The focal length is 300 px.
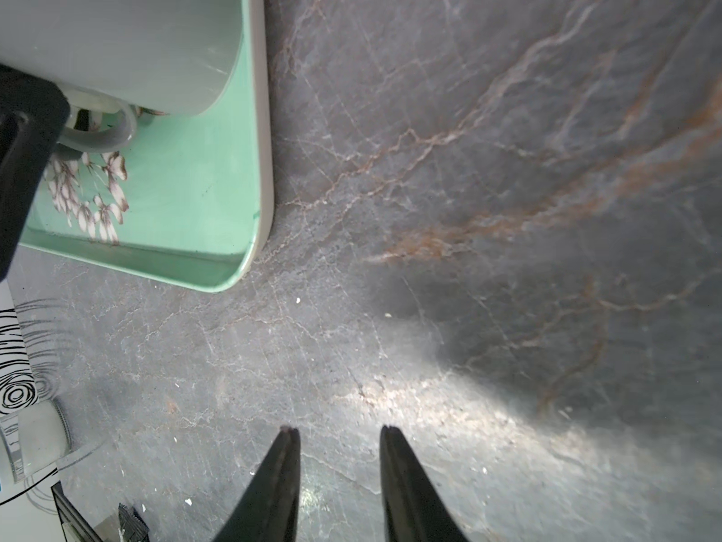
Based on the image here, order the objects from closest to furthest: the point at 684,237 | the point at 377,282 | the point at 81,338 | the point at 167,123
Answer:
the point at 684,237
the point at 377,282
the point at 167,123
the point at 81,338

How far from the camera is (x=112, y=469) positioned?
341mm

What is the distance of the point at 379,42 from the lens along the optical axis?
10.4 cm

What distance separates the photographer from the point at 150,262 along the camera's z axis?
7.28 inches

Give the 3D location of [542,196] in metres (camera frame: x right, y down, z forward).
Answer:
(0.051, -0.020, 0.090)

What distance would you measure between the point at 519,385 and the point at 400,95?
0.098 metres

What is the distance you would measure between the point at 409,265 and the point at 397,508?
0.069m

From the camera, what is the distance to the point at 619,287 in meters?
0.086

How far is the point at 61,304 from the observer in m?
0.330

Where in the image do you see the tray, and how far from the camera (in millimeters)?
(197,197), 162 millimeters

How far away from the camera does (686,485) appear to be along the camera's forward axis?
0.286 feet

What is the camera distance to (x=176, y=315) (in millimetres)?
203

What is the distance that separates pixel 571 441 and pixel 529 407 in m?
0.013

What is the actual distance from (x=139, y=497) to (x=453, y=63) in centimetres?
44.3

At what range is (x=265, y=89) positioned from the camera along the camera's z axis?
12.0 cm

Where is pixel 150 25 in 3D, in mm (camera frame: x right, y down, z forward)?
(-77, -83, 104)

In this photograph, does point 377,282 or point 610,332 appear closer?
point 610,332

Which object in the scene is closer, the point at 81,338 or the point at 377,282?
the point at 377,282
